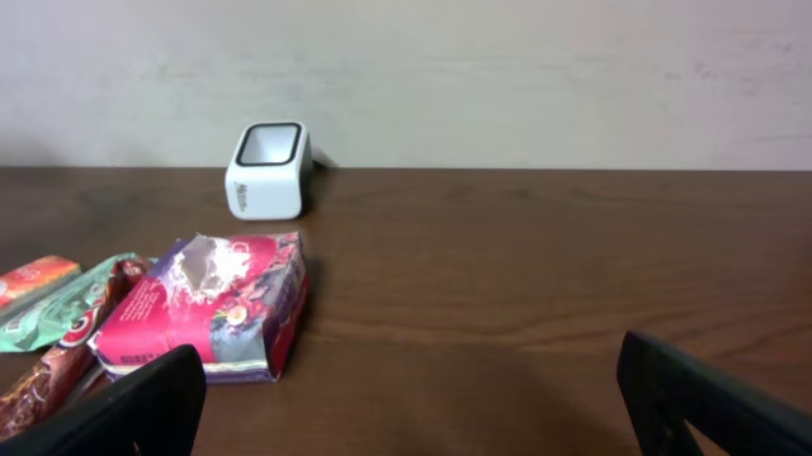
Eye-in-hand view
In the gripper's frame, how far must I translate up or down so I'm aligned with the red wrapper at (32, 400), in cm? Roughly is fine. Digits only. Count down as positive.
14
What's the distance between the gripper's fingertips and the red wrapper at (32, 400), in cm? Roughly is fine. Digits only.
30
